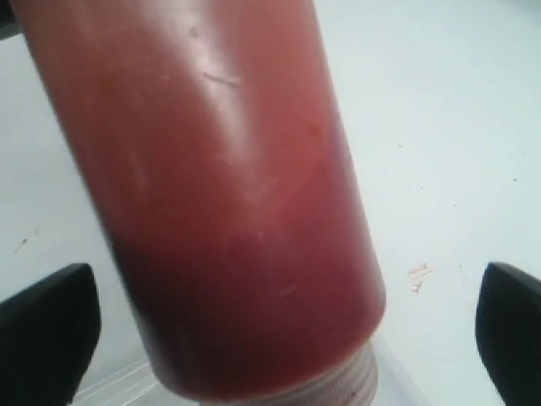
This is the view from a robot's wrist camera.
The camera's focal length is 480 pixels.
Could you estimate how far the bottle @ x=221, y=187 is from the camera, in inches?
3 inches.
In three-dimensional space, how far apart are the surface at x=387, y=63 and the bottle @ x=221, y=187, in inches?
15 inches.
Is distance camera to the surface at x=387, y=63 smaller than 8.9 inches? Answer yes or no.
No.
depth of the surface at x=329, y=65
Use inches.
17 inches.
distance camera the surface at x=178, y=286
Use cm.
9 centimetres.
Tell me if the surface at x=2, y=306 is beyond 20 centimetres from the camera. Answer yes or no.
No.
